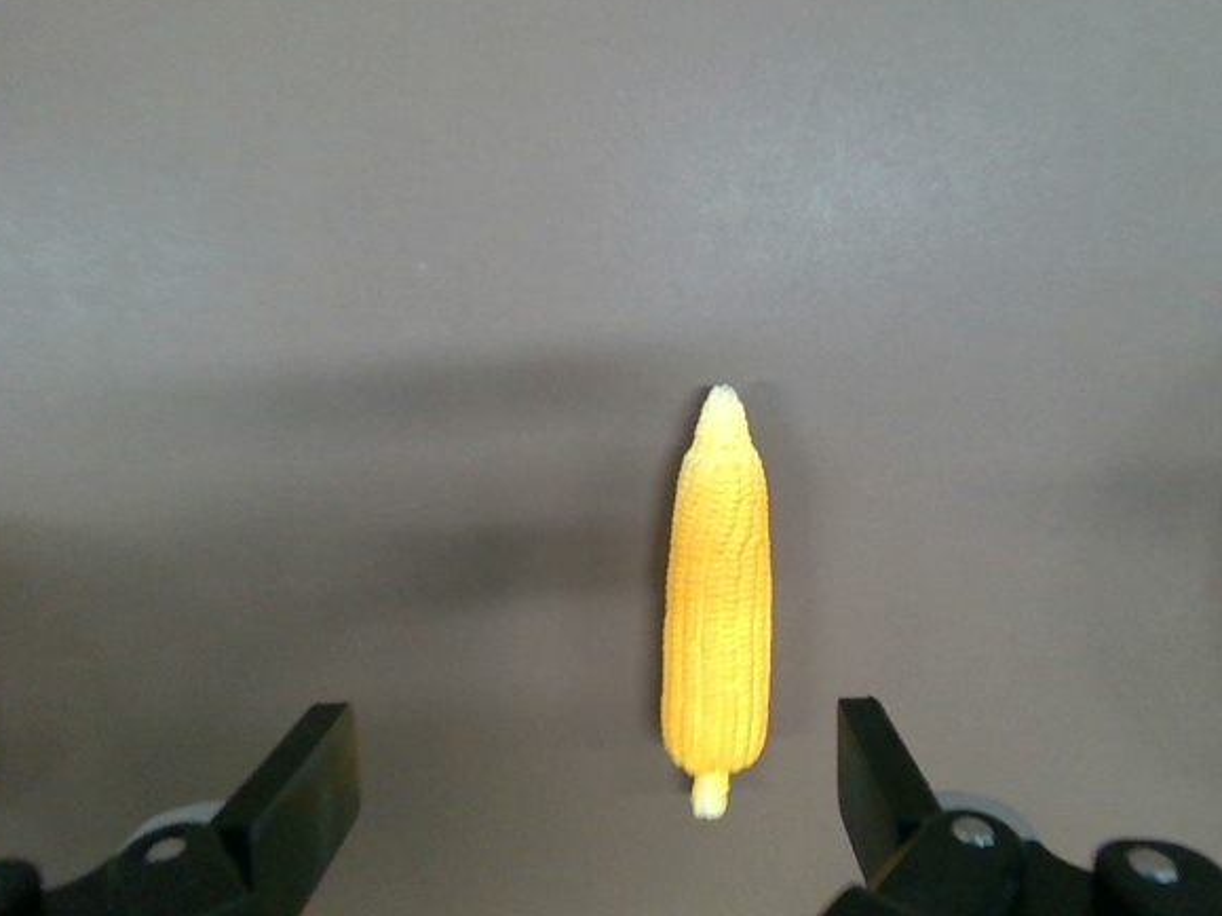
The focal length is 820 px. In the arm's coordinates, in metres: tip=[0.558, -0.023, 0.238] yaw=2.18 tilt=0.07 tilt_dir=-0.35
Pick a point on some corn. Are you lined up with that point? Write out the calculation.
Corn: pixel (716, 632)
Spot straight below the gripper: (652, 460)
Offset right in the picture ≈ 0.030 m
Offset up in the picture ≈ -0.073 m
Picture right, in the arm's axes = (cos(yaw), sin(yaw)) = (cos(2.18), sin(2.18)) = (-0.572, 0.820)
Picture up, in the arm's axes = (-sin(yaw), cos(yaw)) = (-0.820, -0.572)
Move = offset right × picture right + offset up × picture up = 0.030 × (-0.572, 0.820) + (-0.073) × (-0.820, -0.572) = (0.043, 0.066) m
New position = tip + move = (0.558, -0.023) + (0.043, 0.066) = (0.601, 0.043) m
Distance to move = √(0.043² + 0.066²) = 0.079 m
Lined up (within 0.02 m)? 0.079 ≥ 0.02, so no
